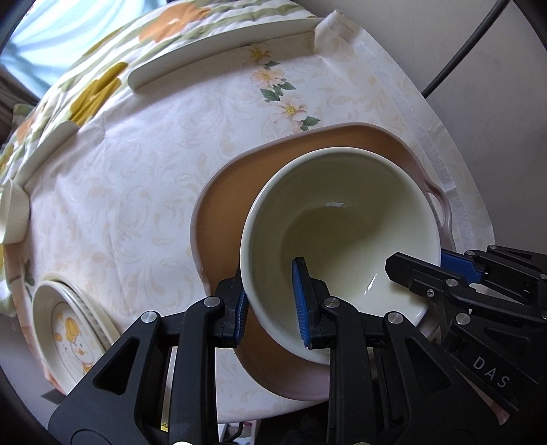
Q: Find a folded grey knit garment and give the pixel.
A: not in the image
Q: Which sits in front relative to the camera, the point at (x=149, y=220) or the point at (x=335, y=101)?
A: the point at (x=149, y=220)
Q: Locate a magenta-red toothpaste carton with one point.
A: no magenta-red toothpaste carton visible
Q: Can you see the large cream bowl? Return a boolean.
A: true
